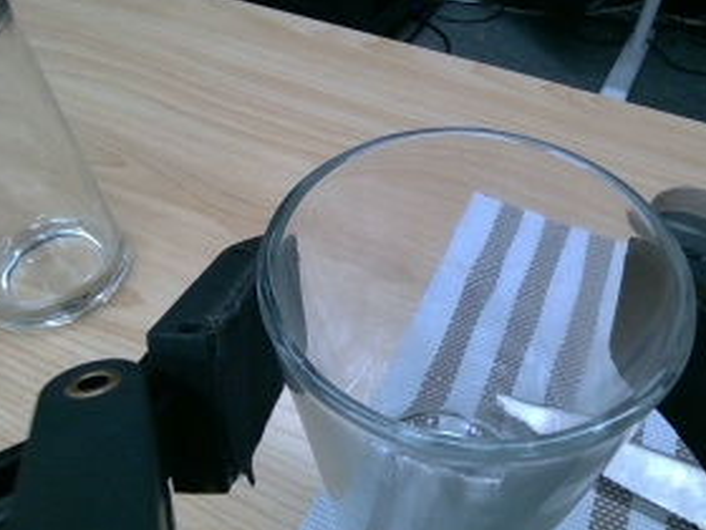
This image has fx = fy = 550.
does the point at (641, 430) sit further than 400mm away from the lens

No.

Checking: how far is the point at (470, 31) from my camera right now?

160.2cm.

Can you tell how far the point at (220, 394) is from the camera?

7.2cm.

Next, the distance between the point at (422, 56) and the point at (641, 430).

25.8cm.

